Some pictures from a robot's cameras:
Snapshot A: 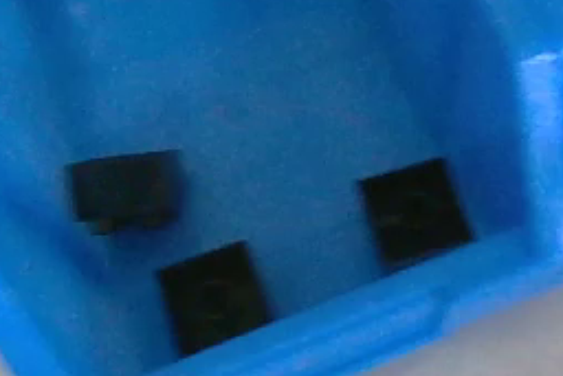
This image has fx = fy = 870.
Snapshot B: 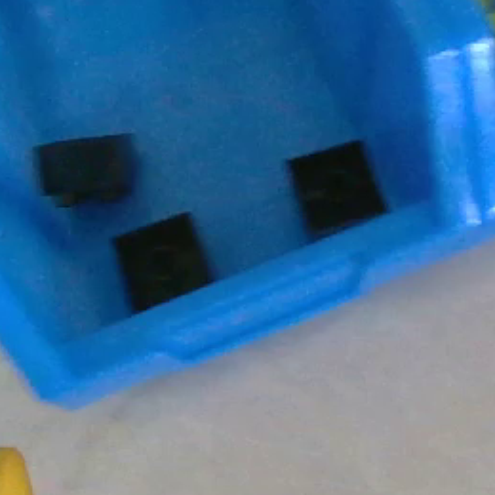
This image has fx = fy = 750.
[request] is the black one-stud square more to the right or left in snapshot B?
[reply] Right
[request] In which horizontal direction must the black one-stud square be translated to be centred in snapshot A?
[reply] Left
